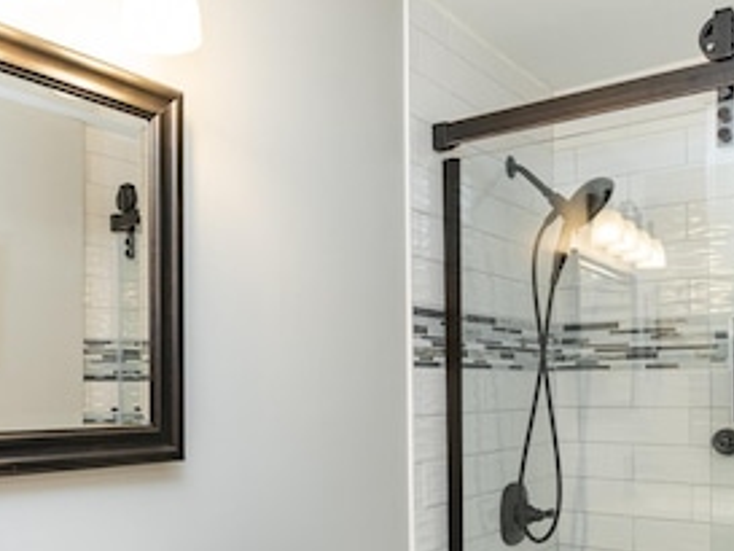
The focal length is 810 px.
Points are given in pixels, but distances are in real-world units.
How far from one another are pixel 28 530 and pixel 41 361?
246 millimetres

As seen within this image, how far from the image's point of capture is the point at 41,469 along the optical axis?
1108 millimetres

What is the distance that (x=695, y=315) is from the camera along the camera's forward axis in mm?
2040

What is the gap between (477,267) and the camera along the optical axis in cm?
221

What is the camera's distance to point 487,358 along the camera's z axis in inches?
87.5

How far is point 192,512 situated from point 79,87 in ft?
2.31

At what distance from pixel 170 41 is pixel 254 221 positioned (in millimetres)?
378

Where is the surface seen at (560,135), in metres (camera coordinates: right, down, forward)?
(0.48, -0.34, 2.14)

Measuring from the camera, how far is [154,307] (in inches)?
51.1

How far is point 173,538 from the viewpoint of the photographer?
1.30 meters

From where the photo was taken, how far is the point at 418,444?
77.5 inches

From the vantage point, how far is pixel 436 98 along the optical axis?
219cm

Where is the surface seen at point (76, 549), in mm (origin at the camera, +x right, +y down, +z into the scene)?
(-438, 413, 1153)

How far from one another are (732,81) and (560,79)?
1.01 metres

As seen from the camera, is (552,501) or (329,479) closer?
(329,479)

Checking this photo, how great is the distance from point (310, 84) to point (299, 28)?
0.11 metres

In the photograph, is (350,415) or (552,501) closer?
(350,415)

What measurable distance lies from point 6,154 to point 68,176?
0.33ft

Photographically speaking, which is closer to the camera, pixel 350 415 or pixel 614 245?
pixel 350 415

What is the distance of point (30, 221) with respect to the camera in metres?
1.18

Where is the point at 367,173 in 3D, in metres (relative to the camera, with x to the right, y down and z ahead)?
(0.00, -0.22, 1.89)
